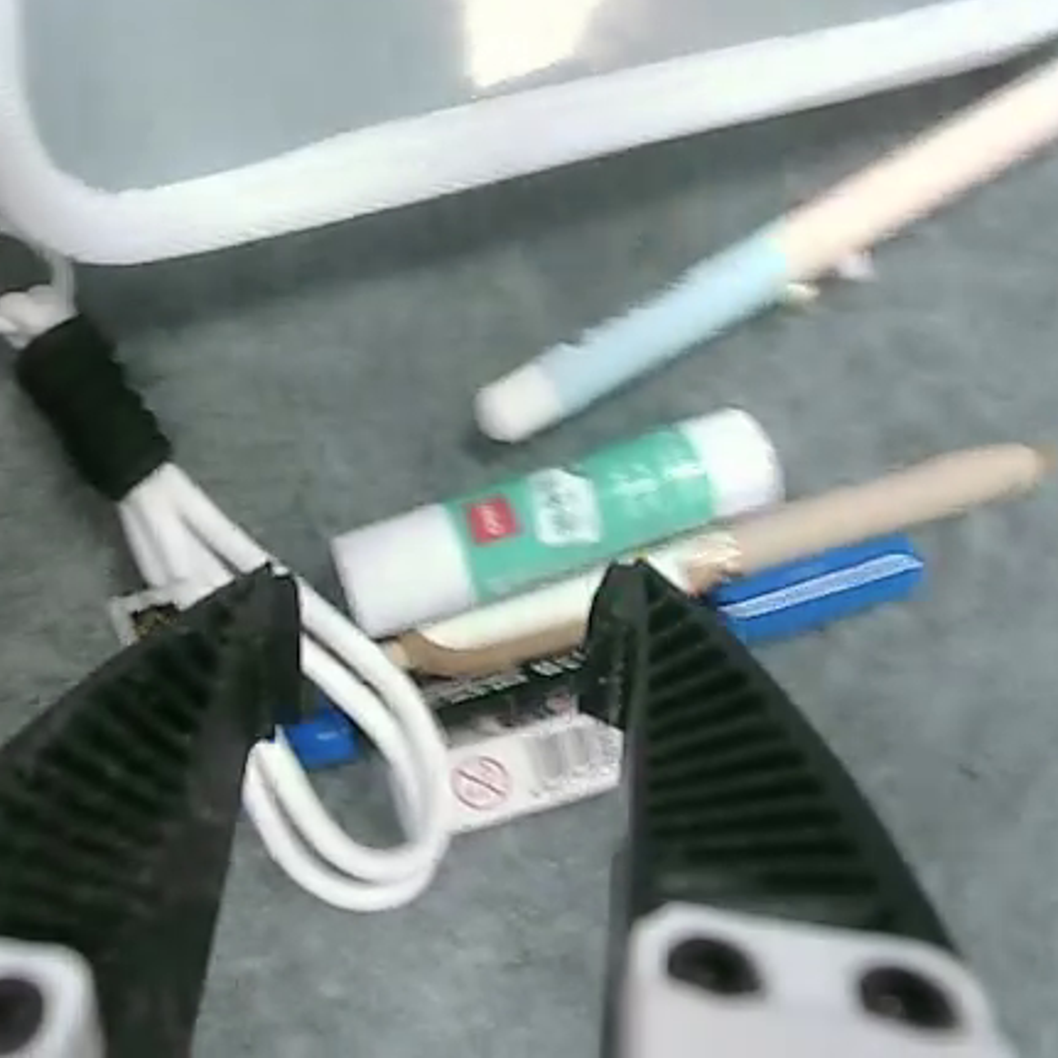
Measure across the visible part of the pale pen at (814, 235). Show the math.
Physical span ≈ 1.4 cm
Edge pixels: (800, 210), (835, 272)
Span in the image = √((835 − 800)² + (272 − 210)²) = 71 px
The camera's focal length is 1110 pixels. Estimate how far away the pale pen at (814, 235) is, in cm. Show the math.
Distance from the camera = focal length × physical span ÷ span in the image = 1110 × 1.4 ÷ 71 = 21.9 cm
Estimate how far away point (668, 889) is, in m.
0.083
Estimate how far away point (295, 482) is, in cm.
21.3
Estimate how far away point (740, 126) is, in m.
0.212
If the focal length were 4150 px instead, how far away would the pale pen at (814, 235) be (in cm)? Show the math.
Distance from the camera = focal length × physical span ÷ span in the image = 4150 × 1.4 ÷ 71 = 81.8 cm
